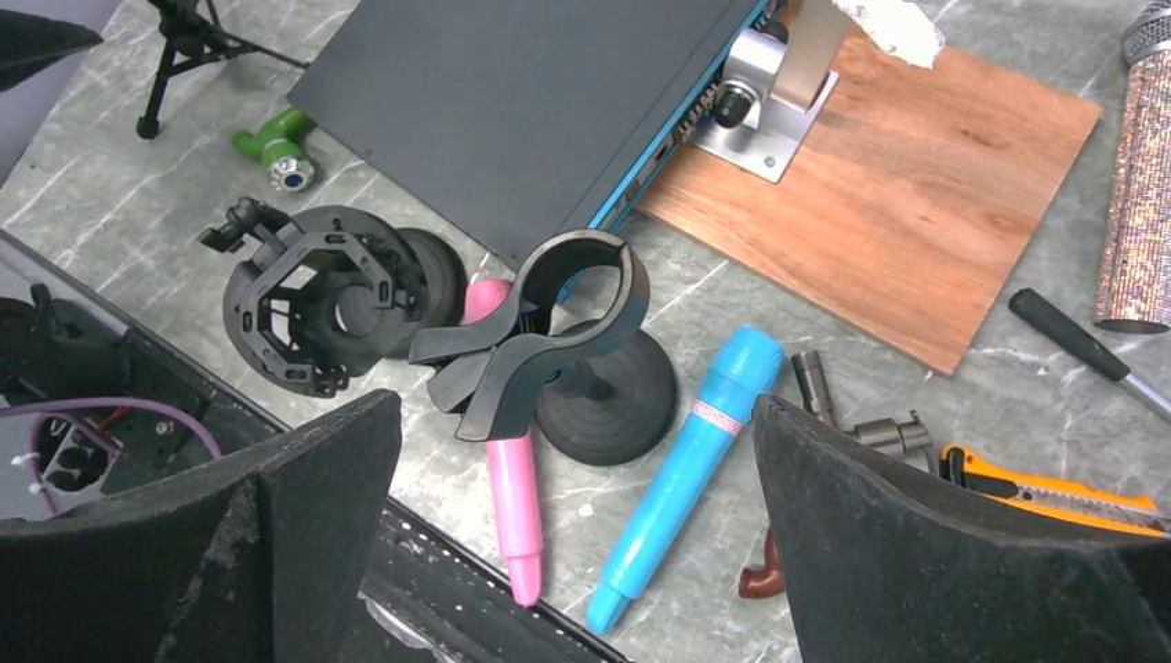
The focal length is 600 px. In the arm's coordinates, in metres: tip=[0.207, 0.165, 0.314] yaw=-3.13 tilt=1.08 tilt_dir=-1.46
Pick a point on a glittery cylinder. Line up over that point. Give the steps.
Glittery cylinder: pixel (1139, 207)
Where the gripper would land: (669, 433)
Gap right in the image ≈ 0.310 m
Gap up in the image ≈ 0.140 m
Image right, in the arm's axes = (cos(yaw), sin(yaw)) = (cos(-3.13), sin(-3.13)) = (-1.000, -0.012)
Image up, in the arm's axes = (-sin(yaw), cos(yaw)) = (0.012, -1.000)
Move = gap right × image right + gap up × image up = 0.310 × (-1.000, -0.012) + 0.140 × (0.012, -1.000) = (-0.308, -0.144) m
Goal = tip + move = (0.207, 0.165) + (-0.308, -0.144) = (-0.101, 0.021) m
Distance to move = √((-0.308)² + (-0.144)²) = 0.340 m
Lined up before the move (within 0.02 m)? 0.340 ≥ 0.02, so no
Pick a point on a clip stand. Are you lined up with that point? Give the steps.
Clip stand: pixel (532, 332)
Where the gripper would land: (669, 433)
Gap right in the image ≈ -0.039 m
Gap up in the image ≈ 0.036 m
Image right, in the arm's axes = (cos(yaw), sin(yaw)) = (cos(-3.13), sin(-3.13)) = (-1.000, -0.012)
Image up, in the arm's axes = (-sin(yaw), cos(yaw)) = (0.012, -1.000)
Move = gap right × image right + gap up × image up = -0.039 × (-1.000, -0.012) + 0.036 × (0.012, -1.000) = (0.039, -0.036) m
Goal = tip + move = (0.207, 0.165) + (0.039, -0.036) = (0.246, 0.129) m
Distance to move = √(0.039² + (-0.036)²) = 0.053 m
Lined up (within 0.02 m)? 0.053 ≥ 0.02, so no
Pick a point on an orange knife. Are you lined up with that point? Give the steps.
Orange knife: pixel (1050, 484)
Where the gripper would land: (669, 433)
Gap right in the image ≈ 0.246 m
Gap up in the image ≈ -0.035 m
Image right, in the arm's axes = (cos(yaw), sin(yaw)) = (cos(-3.13), sin(-3.13)) = (-1.000, -0.012)
Image up, in the arm's axes = (-sin(yaw), cos(yaw)) = (0.012, -1.000)
Move = gap right × image right + gap up × image up = 0.246 × (-1.000, -0.012) + (-0.035) × (0.012, -1.000) = (-0.246, 0.032) m
Goal = tip + move = (0.207, 0.165) + (-0.246, 0.032) = (-0.039, 0.197) m
Distance to move = √((-0.246)² + 0.032²) = 0.248 m
Lined up (within 0.02 m)? 0.248 ≥ 0.02, so no
